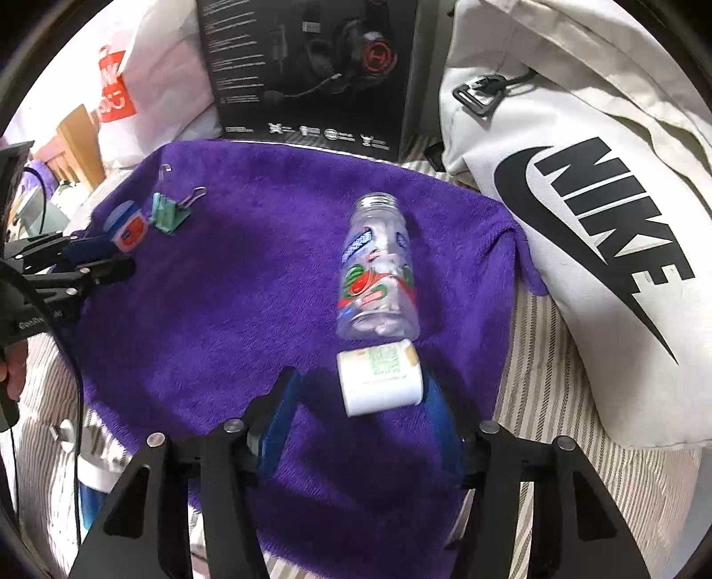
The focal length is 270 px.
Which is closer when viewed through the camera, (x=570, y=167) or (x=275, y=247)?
(x=570, y=167)

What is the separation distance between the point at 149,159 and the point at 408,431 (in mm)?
324

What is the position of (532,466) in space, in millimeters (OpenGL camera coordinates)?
(52, -50, -60)

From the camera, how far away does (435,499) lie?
100 mm

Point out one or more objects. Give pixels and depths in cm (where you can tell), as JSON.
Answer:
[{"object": "clear glossy plastic bottle", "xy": [381, 272]}, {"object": "smooth blue-lidded jar", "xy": [127, 225]}, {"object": "purple towel", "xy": [232, 312], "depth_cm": 14.5}]

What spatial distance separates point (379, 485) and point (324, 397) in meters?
0.05

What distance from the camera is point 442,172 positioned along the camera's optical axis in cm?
22.0

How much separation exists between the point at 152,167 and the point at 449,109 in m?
0.28

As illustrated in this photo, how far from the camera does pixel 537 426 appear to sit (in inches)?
4.71

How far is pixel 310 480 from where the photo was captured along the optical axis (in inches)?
4.13

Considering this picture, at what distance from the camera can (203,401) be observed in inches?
4.72

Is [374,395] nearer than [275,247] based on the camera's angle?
Yes

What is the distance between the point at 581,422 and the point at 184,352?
245 millimetres

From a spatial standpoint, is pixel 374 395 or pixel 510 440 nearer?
pixel 510 440

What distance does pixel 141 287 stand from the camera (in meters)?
0.15

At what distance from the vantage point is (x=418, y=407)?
0.402 ft

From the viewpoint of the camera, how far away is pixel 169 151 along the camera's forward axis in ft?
0.64

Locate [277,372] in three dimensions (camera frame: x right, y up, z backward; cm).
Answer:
(-4.2, -3.5, -13.0)
